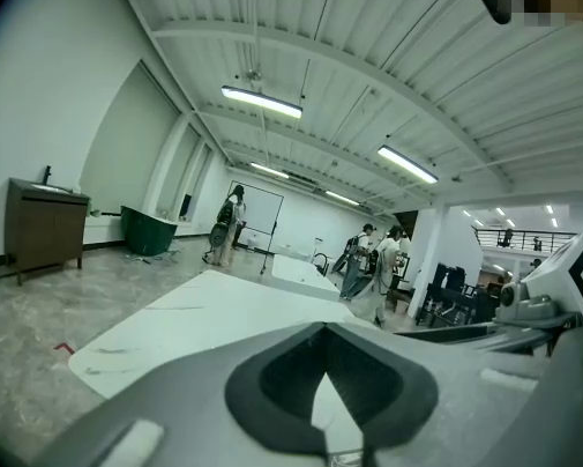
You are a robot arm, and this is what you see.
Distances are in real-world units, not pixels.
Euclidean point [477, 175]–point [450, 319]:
7.8 meters
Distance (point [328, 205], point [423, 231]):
7.6 meters
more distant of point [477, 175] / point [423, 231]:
point [423, 231]
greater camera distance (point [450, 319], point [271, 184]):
point [271, 184]
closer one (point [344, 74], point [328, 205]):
point [344, 74]
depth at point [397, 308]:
9.6 meters
